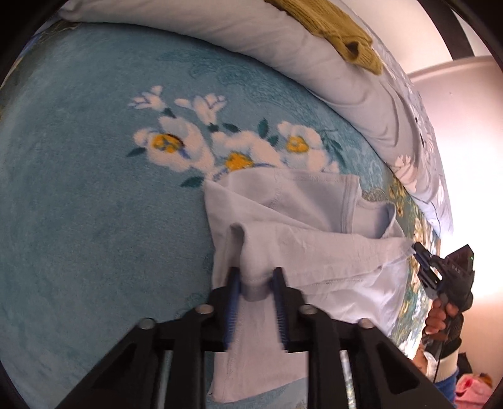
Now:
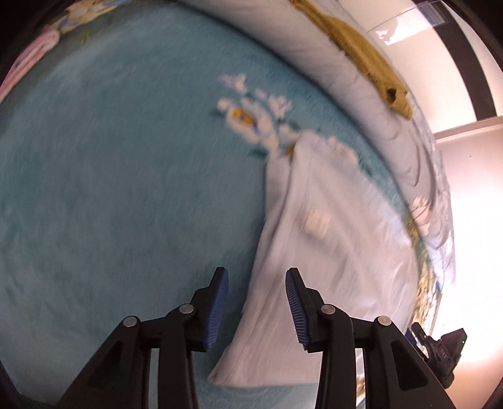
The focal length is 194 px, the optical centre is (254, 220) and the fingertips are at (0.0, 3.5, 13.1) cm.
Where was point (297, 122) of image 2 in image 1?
[233, 123]
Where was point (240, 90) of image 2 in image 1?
[157, 107]
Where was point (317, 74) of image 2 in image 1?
[253, 48]
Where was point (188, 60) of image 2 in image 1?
[94, 95]
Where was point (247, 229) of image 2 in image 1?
[200, 271]
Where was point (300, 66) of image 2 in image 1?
[229, 45]
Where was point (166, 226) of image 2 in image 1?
[127, 292]
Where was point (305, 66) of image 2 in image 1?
[235, 44]
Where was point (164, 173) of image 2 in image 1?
[106, 245]
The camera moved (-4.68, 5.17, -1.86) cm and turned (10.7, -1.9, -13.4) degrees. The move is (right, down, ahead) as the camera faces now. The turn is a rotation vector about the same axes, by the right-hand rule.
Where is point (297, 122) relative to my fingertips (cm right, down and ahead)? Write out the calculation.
In image 1: (233, 123)
Lens distortion: too large to triangulate
Depth ≈ 21.6 cm
Right of the camera ≈ 5.4 cm
Down from the camera ≈ -12.2 cm
From the fingertips = (right, down, depth) − fingertips = (5.4, -12.2, 21.6) − (0.0, 3.5, 13.1) = (5.4, -15.7, 8.5) cm
If I closed now, would that point be between the fingertips? no
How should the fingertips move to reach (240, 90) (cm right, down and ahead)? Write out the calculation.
In image 1: (157, 107)
Lens distortion: large, but it mostly cancels out here
Corrected for the turn = (157, 107) rotated by (-10.7, 1.9, 13.4) degrees = (195, 136)
Shift in y = 136 − 90 = 46 px
Pixels from centre = 136 − 220 = -84 px
Depth = (focal length × move down − pixels from centre × move ahead) / shift = (194 × 5.17 − (-84) × (-1.86)) / 46 = (1002.98 − 156.24) / 46 = 846.74 / 46 = 18.4 cm
Right of the camera ≈ -1.6 cm
Down from the camera ≈ -14.8 cm
From the fingertips = (right, down, depth) − fingertips = (-1.6, -14.8, 18.4) − (0.0, 3.5, 13.1) = (-1.6, -18.3, 5.3) cm
If I closed now, would that point be between the fingertips? no
